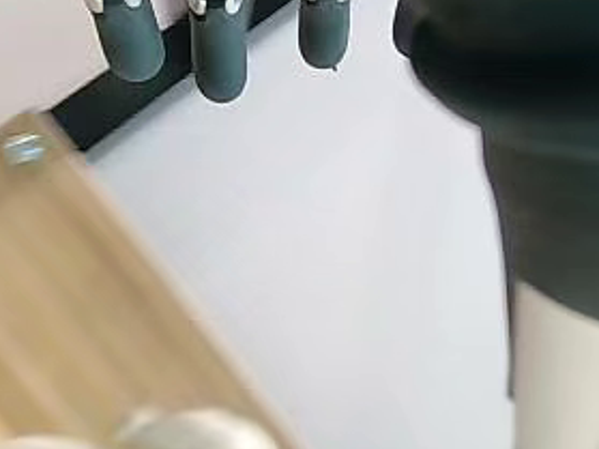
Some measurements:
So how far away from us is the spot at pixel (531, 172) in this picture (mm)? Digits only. 64
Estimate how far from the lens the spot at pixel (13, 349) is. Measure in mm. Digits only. 192
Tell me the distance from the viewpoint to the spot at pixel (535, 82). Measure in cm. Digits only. 5.8
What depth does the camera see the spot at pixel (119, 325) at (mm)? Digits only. 199
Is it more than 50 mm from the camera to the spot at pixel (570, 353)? Yes.
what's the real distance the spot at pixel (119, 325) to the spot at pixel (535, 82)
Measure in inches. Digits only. 6.5
